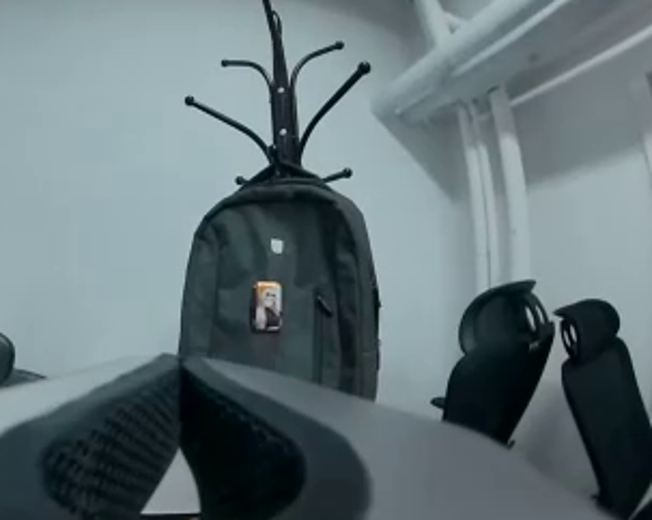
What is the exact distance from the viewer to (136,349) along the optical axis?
1099 mm

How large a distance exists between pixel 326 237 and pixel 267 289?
0.12 meters

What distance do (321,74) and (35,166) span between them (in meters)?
1.45

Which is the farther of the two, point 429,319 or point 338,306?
point 429,319

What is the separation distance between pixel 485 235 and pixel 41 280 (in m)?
1.91

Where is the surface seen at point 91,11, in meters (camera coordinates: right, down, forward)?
(-0.987, -1.159, 0.942)

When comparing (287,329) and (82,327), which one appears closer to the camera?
(287,329)

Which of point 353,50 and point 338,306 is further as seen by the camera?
point 353,50

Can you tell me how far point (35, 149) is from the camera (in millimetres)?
862

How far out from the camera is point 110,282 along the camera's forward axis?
3.426ft

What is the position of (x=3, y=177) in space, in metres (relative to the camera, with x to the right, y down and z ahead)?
(-1.207, -0.281, 0.796)

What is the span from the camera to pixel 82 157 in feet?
3.18

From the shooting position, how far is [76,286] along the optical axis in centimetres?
97.5

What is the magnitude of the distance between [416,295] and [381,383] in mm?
464

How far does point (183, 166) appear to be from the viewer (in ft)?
3.90

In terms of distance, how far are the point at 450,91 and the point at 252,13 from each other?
106.0cm

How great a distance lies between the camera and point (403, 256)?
1.77 metres

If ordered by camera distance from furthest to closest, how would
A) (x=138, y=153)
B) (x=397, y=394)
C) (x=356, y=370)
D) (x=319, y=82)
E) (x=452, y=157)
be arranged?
(x=452, y=157) → (x=397, y=394) → (x=319, y=82) → (x=138, y=153) → (x=356, y=370)

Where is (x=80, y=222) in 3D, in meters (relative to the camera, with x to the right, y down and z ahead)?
(-0.902, -0.114, 0.976)

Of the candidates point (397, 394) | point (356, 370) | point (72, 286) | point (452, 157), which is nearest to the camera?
point (356, 370)

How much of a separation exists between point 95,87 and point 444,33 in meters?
1.55

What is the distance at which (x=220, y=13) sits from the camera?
128.2cm

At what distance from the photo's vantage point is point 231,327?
50.7cm
